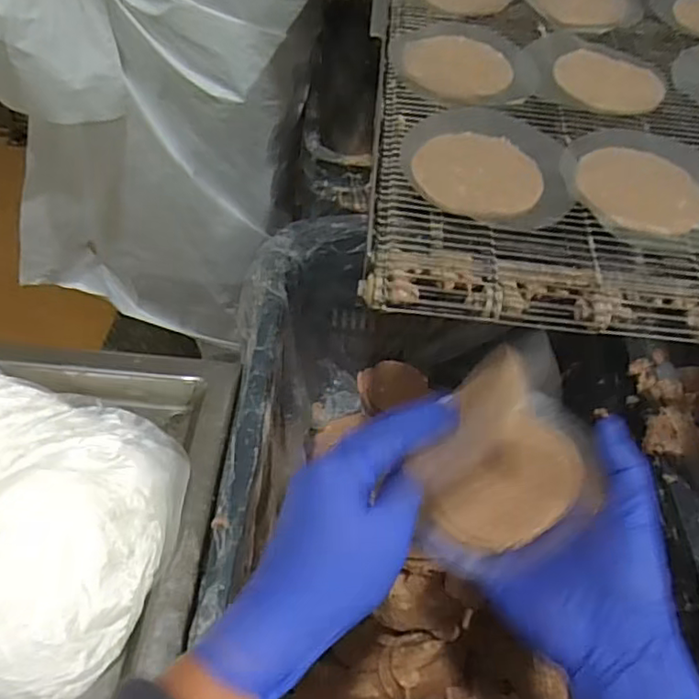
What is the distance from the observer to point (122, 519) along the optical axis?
43.5 cm

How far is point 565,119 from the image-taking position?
0.466 metres

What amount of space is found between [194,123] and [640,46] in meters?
0.484

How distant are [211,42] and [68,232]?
445 mm

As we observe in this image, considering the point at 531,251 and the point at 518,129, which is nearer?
the point at 531,251

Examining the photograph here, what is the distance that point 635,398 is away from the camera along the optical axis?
53.6 centimetres

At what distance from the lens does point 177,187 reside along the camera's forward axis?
2.636 ft

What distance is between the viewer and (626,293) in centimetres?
37.9

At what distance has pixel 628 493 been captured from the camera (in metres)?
0.316

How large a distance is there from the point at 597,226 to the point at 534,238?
4.3cm

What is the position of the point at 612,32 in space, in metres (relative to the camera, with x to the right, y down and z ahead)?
(0.234, -0.282, 0.548)

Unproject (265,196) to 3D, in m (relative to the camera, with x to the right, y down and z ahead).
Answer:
(-0.110, -0.201, 0.809)

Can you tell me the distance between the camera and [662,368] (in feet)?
1.796

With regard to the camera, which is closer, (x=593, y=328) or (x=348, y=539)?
(x=348, y=539)

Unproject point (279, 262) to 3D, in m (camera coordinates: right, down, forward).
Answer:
(-0.069, -0.085, 0.606)

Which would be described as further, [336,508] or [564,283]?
[564,283]

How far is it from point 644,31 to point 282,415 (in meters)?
0.493

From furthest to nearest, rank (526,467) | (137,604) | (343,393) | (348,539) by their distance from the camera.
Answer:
(343,393) > (137,604) > (526,467) > (348,539)

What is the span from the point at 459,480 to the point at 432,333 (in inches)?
15.37

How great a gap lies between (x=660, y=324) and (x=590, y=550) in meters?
0.153

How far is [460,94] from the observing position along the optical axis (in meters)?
0.473

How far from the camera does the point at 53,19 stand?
0.639m

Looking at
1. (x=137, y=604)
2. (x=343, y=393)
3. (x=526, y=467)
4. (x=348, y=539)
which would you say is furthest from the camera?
(x=343, y=393)
